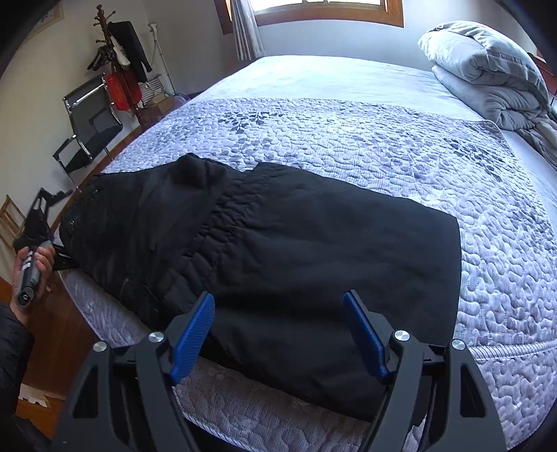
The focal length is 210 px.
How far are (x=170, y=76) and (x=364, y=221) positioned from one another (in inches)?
118.74

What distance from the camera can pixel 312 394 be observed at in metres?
0.122

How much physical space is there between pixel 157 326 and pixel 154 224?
0.133m

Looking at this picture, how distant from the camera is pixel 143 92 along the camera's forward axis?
5.084 feet

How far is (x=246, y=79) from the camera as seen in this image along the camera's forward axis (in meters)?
0.861

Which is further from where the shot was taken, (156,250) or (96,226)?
(96,226)

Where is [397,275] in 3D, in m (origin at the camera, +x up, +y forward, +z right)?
(-0.033, 0.158, 0.100)

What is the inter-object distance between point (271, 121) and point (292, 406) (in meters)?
0.554

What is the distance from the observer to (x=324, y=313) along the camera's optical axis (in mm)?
153

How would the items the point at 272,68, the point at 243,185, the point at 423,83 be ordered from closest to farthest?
the point at 243,185
the point at 423,83
the point at 272,68

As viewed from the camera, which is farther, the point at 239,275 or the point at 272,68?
the point at 272,68

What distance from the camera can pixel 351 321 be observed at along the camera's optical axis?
96mm

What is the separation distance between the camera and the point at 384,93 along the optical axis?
0.575m

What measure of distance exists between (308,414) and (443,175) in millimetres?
404

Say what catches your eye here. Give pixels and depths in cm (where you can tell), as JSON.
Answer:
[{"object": "quilted bed", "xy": [348, 139], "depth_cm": 38.3}, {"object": "folded grey duvet", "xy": [487, 73]}, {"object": "coat stand", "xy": [116, 64]}, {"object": "black chair", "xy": [87, 136]}]

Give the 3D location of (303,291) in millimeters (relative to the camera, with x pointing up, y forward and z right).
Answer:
(-43, 164, 19)

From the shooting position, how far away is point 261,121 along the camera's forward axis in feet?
1.600

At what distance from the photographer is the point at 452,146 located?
34.1 centimetres
